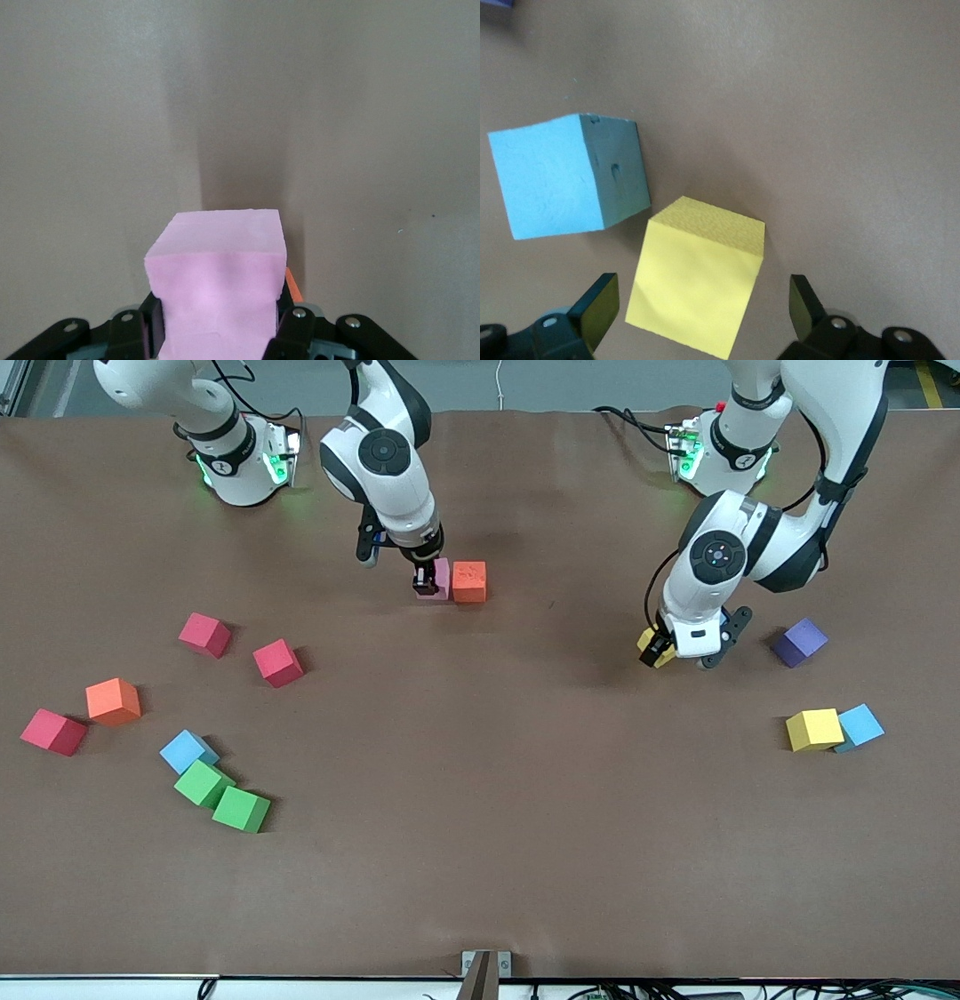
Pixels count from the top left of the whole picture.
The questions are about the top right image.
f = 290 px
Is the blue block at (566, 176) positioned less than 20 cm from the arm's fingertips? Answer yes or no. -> yes
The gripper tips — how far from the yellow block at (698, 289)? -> roughly 2.3 cm
